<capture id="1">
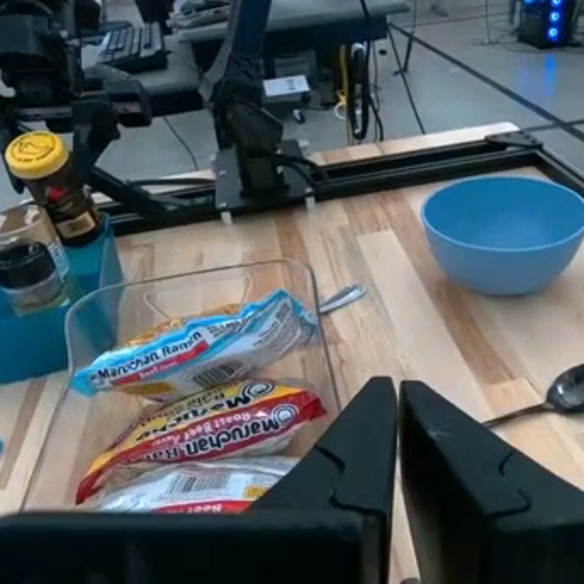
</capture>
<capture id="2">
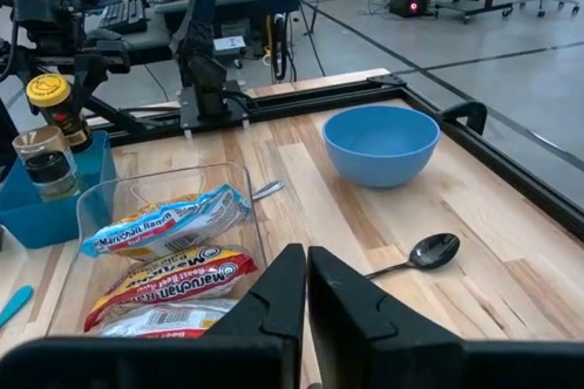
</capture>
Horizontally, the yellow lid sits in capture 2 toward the left.
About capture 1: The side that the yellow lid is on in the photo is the left.
